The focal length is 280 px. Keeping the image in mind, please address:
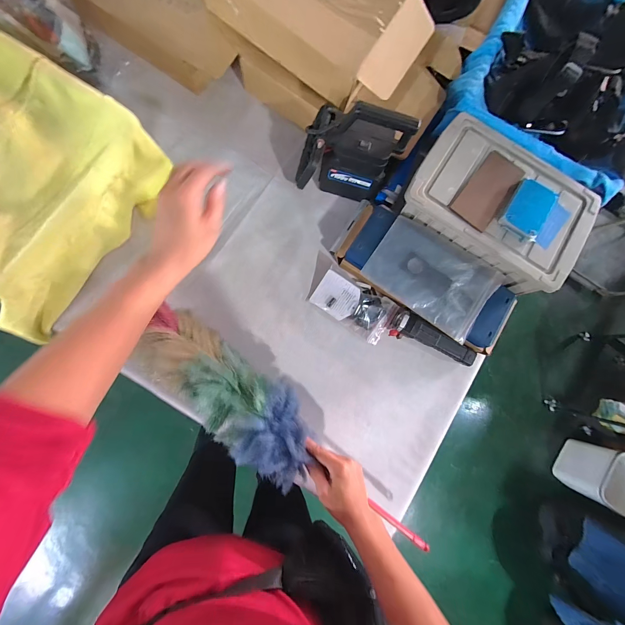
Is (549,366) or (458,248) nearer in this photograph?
(458,248)

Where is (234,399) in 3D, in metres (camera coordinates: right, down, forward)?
(-0.120, 0.134, 0.430)

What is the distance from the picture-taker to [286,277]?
55.6 centimetres

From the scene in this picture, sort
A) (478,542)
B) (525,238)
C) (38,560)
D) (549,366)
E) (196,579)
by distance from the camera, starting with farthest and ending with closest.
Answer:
(549,366) > (478,542) > (38,560) > (525,238) > (196,579)

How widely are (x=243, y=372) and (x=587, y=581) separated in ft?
5.873

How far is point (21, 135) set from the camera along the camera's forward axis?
0.437m

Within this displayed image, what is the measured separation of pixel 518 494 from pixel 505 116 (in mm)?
1618

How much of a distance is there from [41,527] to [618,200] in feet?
3.142

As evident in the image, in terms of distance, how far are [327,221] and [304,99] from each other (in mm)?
225

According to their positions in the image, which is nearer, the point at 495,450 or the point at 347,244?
the point at 347,244

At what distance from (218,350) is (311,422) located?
0.215 meters

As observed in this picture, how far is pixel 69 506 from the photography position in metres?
1.117

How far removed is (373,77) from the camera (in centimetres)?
48.0

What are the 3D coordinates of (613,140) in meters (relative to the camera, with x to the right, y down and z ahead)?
(0.580, -0.331, 0.541)

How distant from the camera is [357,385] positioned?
21.51 inches

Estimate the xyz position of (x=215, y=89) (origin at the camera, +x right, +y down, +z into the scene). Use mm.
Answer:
(-204, -470, 591)

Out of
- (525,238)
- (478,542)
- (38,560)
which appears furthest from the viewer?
(478,542)

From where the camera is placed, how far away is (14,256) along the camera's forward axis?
40.7 cm

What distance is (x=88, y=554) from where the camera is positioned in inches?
44.21

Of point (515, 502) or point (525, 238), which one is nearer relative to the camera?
point (525, 238)

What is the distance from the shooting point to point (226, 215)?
1.807ft

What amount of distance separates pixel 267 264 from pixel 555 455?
5.700 feet

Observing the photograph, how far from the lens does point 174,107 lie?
0.572 metres
